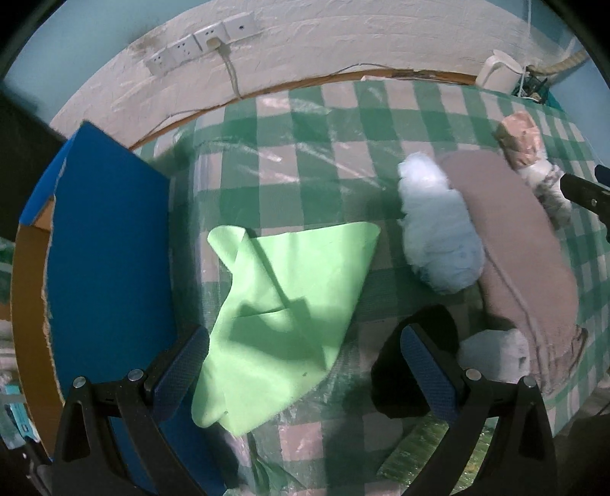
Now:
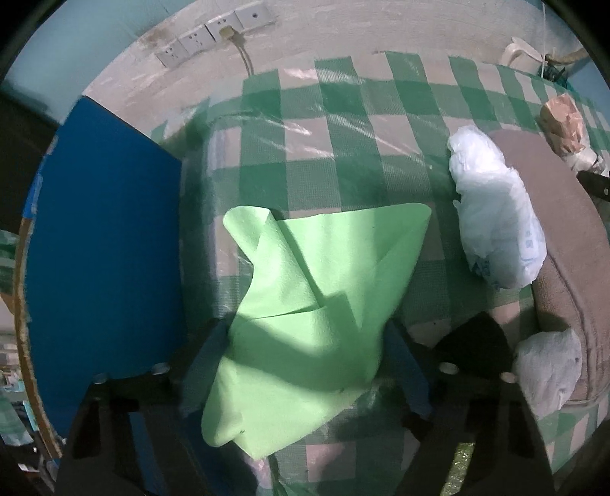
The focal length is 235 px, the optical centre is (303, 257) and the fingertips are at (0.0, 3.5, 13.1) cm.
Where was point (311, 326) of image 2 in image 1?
[278, 324]
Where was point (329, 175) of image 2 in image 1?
[294, 198]
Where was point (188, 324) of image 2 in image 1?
[177, 322]
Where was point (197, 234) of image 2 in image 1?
[185, 246]
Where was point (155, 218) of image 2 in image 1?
[148, 231]
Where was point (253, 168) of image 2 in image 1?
[232, 191]
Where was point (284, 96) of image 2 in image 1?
[260, 125]
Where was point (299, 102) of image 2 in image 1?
[273, 130]
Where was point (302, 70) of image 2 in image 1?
[277, 99]
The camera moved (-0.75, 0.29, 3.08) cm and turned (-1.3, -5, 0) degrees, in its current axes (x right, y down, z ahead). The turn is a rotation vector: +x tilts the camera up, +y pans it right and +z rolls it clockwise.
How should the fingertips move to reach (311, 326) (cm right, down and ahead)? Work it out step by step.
In image 1: (278, 324)
Lens distortion: too large to triangulate
Estimated depth: about 11.1 cm
Right of the camera = (x - centre x) * depth / focal length = (311 - 303) * 11.1 / 235 = 0.4 cm
Down from the camera = (y - centre y) * depth / focal length = (326 - 257) * 11.1 / 235 = 3.3 cm
Offset = (right, down, depth) - fingertips = (0.4, 3.3, 11.1) - (0.0, 3.5, 13.1) = (0.4, -0.2, -2.0) cm
Between the fingers? yes
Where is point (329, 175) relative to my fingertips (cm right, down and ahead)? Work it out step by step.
In image 1: (294, 198)
Lens distortion: too large to triangulate
Estimated depth: about 13.8 cm
Right of the camera: about 1.6 cm
Down from the camera: about -5.0 cm
Offset = (right, down, depth) - fingertips = (1.6, -5.0, 13.8) - (0.0, 3.5, 13.1) = (1.6, -8.5, 0.7) cm
Between the fingers? no
